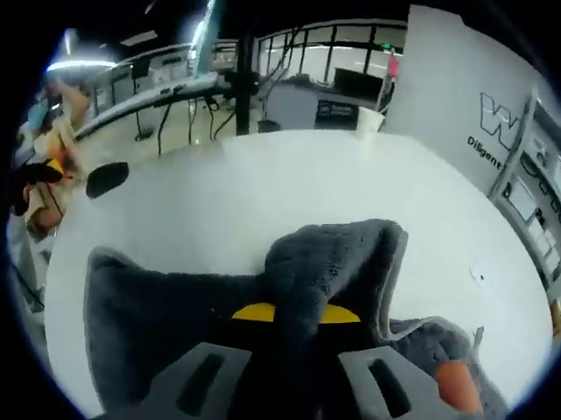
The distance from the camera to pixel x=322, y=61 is 2794 millimeters.
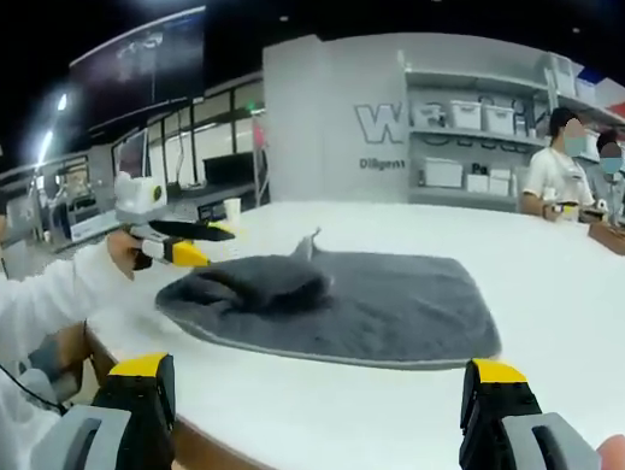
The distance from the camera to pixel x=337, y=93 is 2670 millimeters.
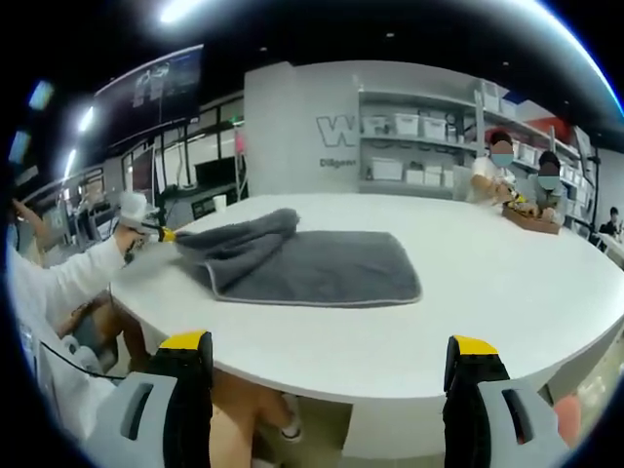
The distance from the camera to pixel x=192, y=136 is 3295 millimeters.
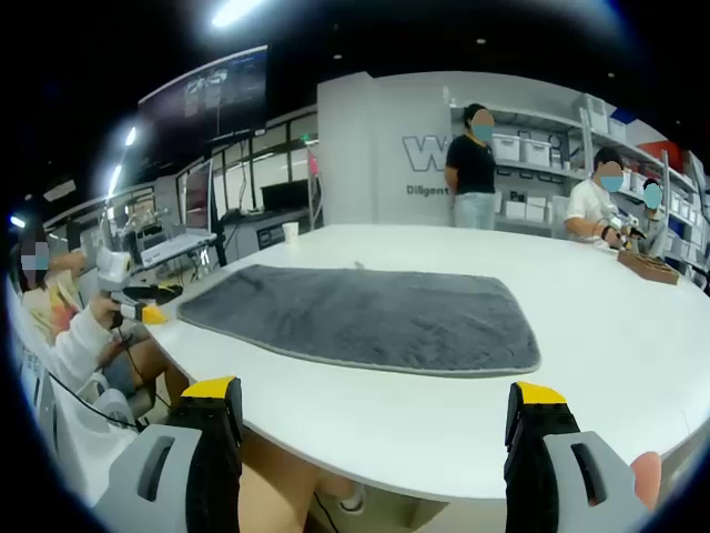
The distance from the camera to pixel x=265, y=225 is 2351 millimeters.
